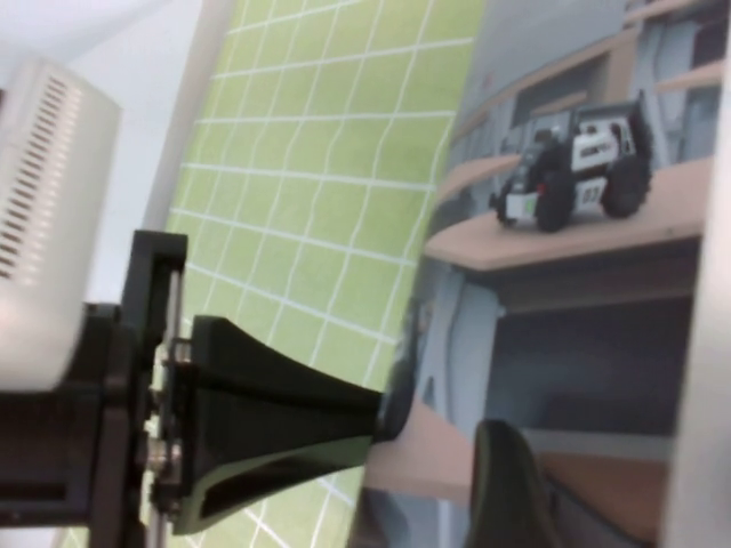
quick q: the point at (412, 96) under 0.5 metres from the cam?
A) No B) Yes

B)

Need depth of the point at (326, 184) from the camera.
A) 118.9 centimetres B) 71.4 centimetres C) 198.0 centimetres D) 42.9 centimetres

D)

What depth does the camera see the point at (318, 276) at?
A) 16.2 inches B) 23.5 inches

A)

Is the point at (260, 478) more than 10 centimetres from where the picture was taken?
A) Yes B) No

A)

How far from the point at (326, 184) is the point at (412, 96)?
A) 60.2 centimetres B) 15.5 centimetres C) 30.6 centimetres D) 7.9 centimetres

D)

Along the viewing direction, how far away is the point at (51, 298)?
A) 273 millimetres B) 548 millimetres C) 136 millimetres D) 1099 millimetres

C)

